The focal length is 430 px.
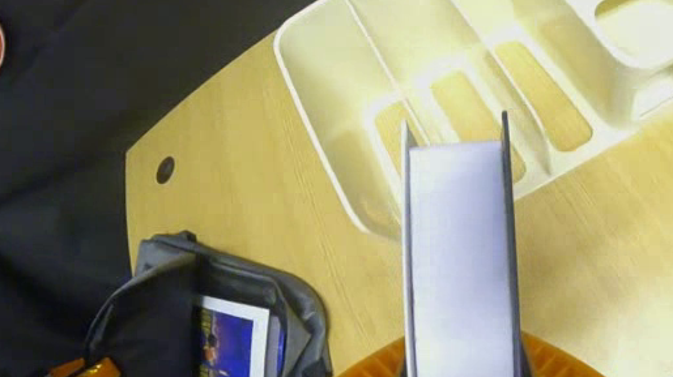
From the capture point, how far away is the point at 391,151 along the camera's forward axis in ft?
1.597

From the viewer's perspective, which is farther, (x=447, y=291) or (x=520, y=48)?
(x=520, y=48)

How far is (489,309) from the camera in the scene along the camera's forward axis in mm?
116

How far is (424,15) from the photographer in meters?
0.405

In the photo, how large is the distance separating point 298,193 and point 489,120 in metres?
0.264

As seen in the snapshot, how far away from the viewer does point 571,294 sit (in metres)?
0.333

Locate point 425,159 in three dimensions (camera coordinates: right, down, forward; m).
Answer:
(0.030, -0.011, 0.139)

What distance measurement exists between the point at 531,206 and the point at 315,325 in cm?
27.8

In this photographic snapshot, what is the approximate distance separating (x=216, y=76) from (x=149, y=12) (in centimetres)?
22.6

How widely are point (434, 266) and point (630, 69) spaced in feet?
0.825

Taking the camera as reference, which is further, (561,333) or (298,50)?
(298,50)

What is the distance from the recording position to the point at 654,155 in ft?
1.051

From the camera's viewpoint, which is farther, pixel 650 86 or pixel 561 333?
pixel 561 333

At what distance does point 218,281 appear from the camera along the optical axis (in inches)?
21.13

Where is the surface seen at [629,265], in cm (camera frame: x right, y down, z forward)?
(26.3, 8.6, 31.0)

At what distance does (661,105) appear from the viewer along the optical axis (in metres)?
0.301

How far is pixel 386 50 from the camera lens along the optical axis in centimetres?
43.9
